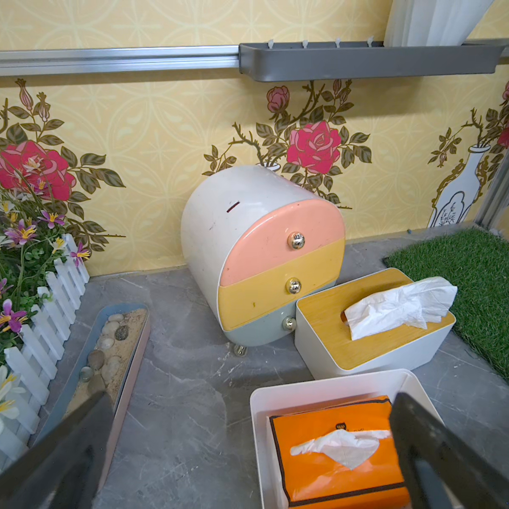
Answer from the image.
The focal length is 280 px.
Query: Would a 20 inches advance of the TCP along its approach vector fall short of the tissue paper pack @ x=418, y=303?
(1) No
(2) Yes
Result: 1
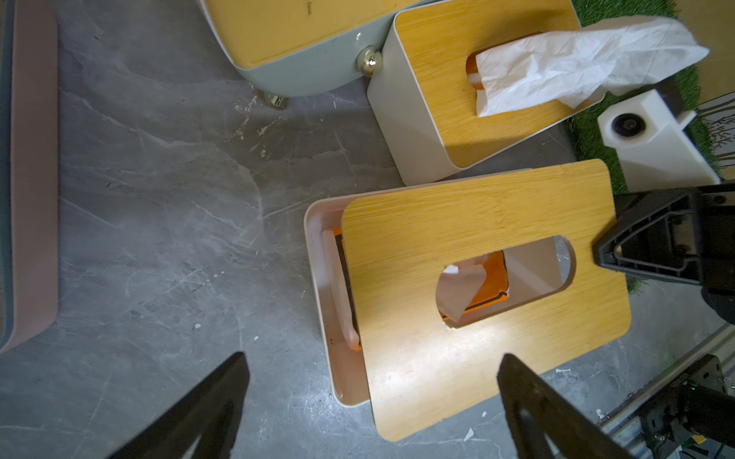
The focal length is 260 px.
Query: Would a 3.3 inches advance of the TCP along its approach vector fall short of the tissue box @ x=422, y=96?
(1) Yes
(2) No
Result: 1
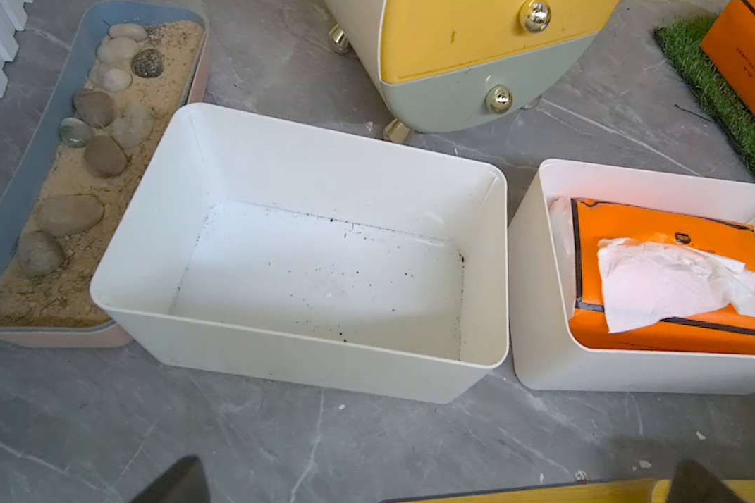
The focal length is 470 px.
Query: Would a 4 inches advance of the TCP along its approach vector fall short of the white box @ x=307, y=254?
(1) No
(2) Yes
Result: 2
